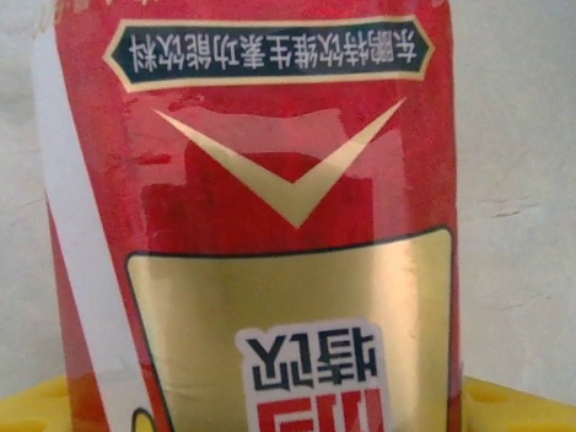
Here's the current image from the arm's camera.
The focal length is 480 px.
Which is closest to the camera between the spot at pixel column 456, row 22 and the red-and-gold label seen at column 268, row 226? -> The red-and-gold label seen at column 268, row 226.
I want to know how far the spot at pixel column 570, row 227 is from the camera. (in mm) -> 150 mm.
I want to know how far the spot at pixel column 188, row 19 is from the camera. (in mm) -> 59 mm.
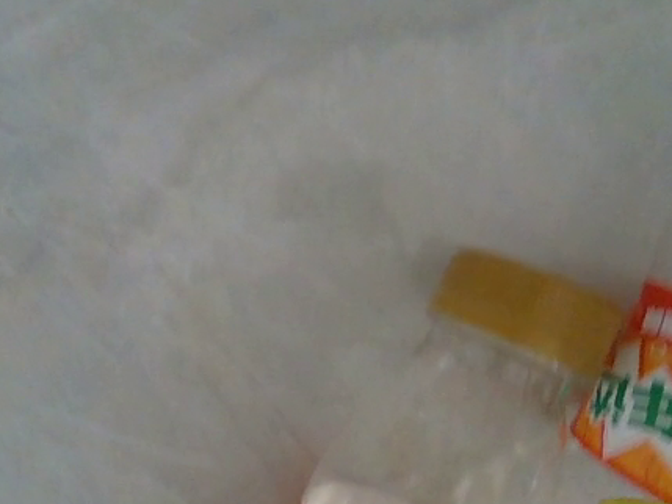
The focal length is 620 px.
I want to know how far the spot at pixel column 617, row 379 is from the camera. (in mm) -> 140 mm.
I want to know how far the table seen at column 101, row 158 is from the camera. (in mm) -> 167 mm.
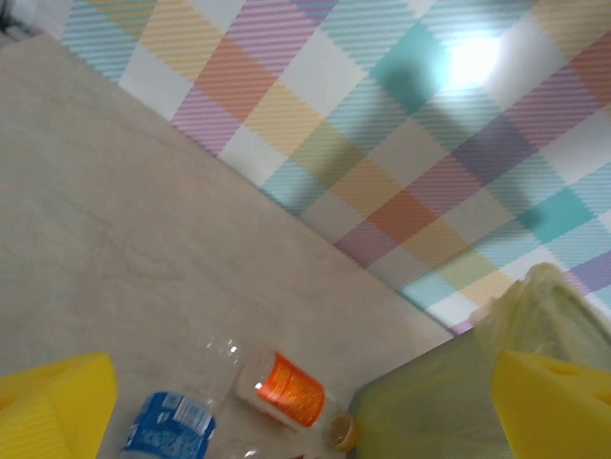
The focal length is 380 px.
I want to know how far the orange-labelled bottle seen at column 286, row 387 is from the camera. (in mm) -> 376 mm.
I want to know how far the spot at pixel column 510, row 55 is from the camera. (in mm) -> 466 mm.
